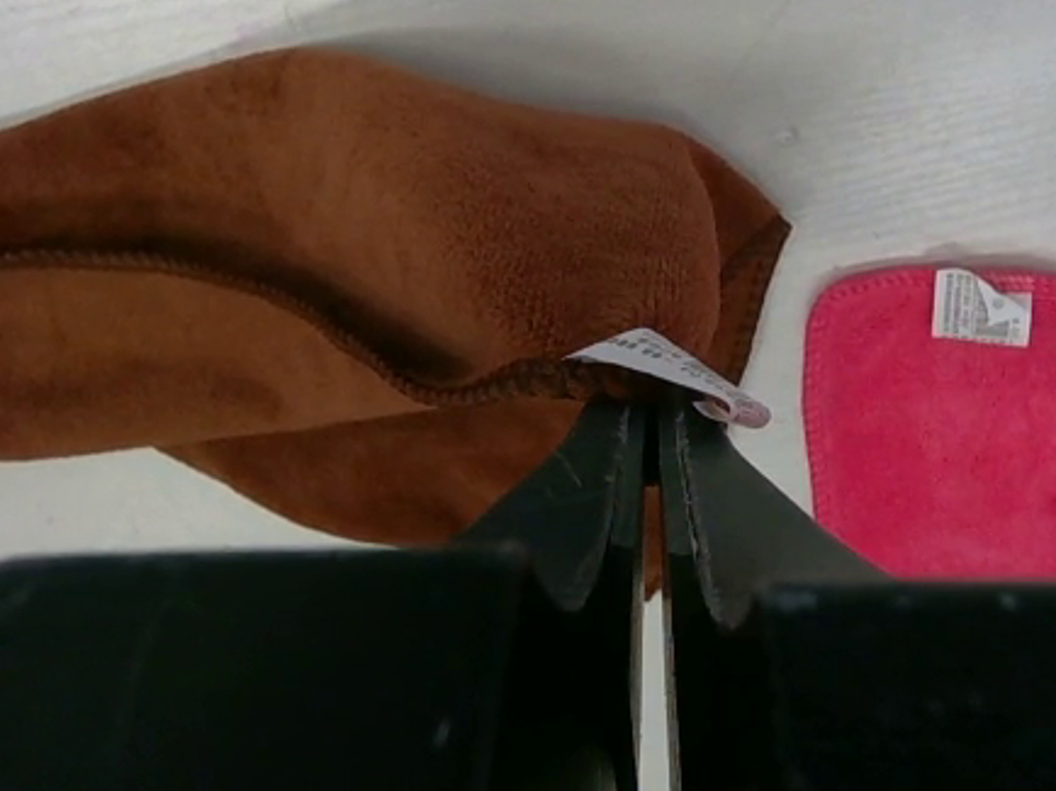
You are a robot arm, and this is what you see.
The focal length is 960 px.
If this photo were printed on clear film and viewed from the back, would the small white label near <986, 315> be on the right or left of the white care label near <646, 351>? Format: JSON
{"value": "left"}
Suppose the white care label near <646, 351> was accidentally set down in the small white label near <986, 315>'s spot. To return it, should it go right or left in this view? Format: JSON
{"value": "left"}
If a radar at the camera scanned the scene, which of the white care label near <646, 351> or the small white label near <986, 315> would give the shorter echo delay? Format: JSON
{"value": "the white care label"}
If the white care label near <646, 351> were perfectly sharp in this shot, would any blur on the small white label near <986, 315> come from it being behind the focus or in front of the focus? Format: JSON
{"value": "behind the focus"}
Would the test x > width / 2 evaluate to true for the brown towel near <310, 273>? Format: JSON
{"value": "no"}
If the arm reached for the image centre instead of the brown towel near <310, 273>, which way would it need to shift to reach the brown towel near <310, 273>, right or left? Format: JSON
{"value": "left"}
